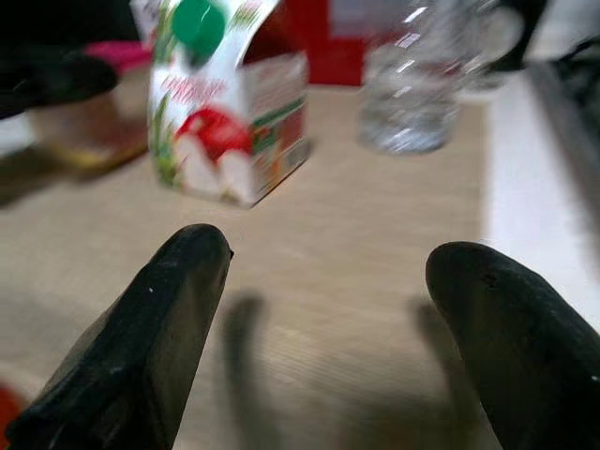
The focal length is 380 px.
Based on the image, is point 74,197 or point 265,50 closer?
point 265,50

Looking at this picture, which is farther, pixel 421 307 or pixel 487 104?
pixel 487 104

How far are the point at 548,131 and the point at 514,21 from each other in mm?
206

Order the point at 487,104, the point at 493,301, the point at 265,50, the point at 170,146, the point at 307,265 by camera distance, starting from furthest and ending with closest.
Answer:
the point at 487,104
the point at 170,146
the point at 265,50
the point at 307,265
the point at 493,301

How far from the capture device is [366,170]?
0.791ft

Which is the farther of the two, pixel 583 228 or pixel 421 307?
pixel 583 228

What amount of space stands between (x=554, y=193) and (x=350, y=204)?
0.118 m

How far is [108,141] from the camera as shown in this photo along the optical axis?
24.7cm

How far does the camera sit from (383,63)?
0.791ft

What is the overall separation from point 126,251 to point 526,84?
43.7 centimetres

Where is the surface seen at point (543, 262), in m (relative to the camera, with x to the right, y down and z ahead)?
(0.104, 0.019, 0.163)

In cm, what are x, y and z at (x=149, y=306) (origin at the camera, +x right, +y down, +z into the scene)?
(-2.5, 1.4, 6.3)

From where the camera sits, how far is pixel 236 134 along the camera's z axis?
7.21 inches

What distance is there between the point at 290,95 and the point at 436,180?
0.099 m

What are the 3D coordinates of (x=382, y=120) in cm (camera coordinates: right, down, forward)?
(5.5, -6.7, 25.8)

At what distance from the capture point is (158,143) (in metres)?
0.210

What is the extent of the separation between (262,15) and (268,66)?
2.2cm

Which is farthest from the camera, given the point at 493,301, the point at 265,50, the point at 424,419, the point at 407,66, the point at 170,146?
the point at 407,66

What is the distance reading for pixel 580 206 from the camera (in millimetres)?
202

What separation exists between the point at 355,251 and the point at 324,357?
57mm

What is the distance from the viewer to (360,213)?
0.195m

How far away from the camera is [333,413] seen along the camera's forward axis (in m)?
0.117

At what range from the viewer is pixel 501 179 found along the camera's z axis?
22.9cm
